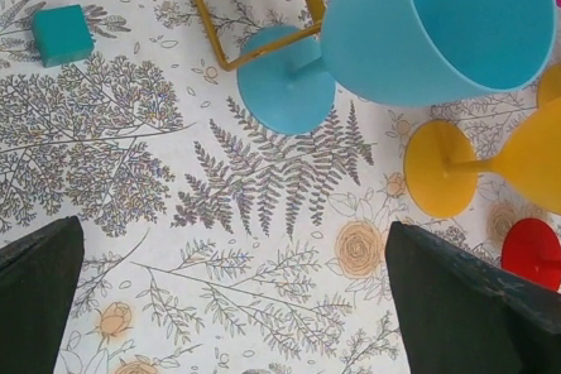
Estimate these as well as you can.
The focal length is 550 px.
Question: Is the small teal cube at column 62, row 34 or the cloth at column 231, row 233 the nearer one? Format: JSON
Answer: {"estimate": "small teal cube"}

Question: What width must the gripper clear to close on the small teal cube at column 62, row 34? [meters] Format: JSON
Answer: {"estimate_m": 0.029}

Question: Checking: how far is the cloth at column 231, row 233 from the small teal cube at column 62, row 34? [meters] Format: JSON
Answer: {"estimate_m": 0.154}

